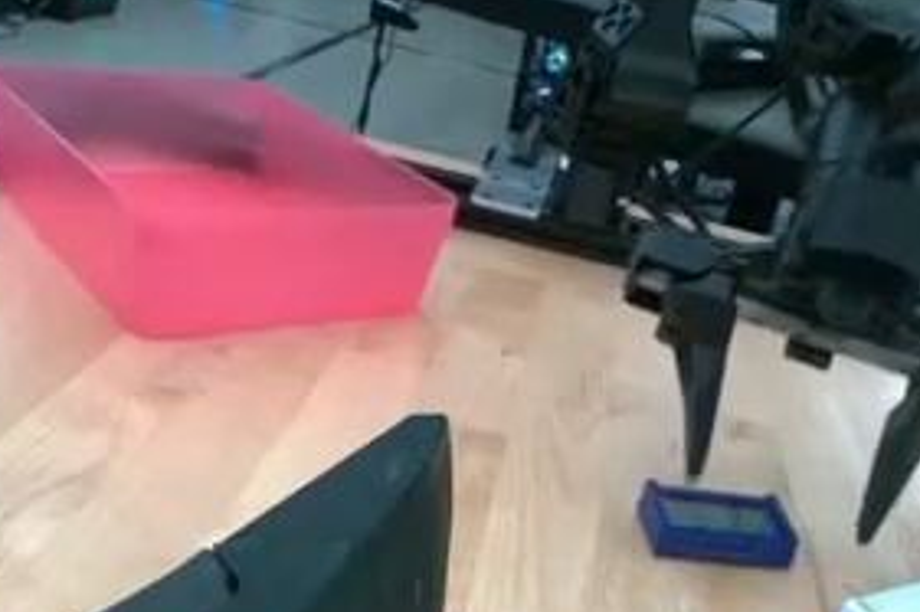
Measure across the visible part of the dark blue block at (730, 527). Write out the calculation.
Physical span ≈ 6.7 cm
Endpoints: (641, 516), (796, 536)
Apparent span = √((796 - 641)² + (536 - 516)²) = 156 px
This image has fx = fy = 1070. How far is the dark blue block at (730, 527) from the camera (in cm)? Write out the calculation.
Distance from the camera = focal length × physical span / apparent span = 1070 × 6.7 / 156 = 46.0 cm
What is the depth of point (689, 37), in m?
0.724
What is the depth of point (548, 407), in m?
0.536
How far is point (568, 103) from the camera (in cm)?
77.1
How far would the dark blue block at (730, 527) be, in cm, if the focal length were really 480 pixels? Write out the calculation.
Distance from the camera = focal length × physical span / apparent span = 480 × 6.7 / 156 = 20.6 cm
